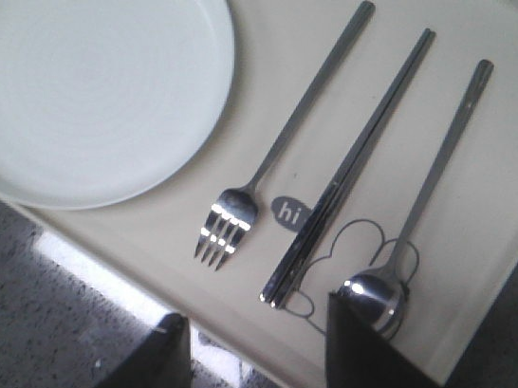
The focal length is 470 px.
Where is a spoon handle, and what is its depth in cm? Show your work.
Position in the image: (484, 70)
Opposite edges: (390, 272), (488, 60)
Apparent span = √((488 − 390)² + (272 − 60)²) = 234 px
Actual span ≈ 13.9 cm
Distance = focal length × actual span ÷ apparent span = 470 × 13.9 ÷ 234 = 27.9 cm
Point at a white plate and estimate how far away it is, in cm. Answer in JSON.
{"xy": [85, 100], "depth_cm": 28.3}
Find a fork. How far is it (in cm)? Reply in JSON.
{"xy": [232, 215], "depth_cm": 26.2}
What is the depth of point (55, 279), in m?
0.277
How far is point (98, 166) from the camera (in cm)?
27.7
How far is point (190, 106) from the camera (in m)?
0.277
